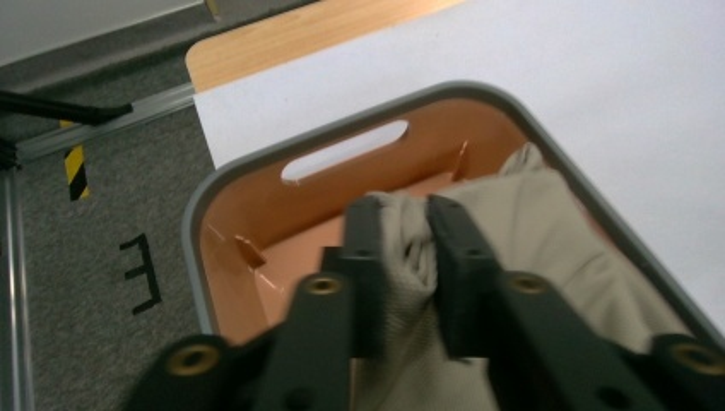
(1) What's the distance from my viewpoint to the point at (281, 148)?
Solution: 19.8 cm.
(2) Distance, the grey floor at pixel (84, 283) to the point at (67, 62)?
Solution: 75.2 cm.
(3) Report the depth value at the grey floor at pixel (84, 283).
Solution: 90.2 cm.
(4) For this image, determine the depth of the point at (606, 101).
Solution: 31.5 cm.
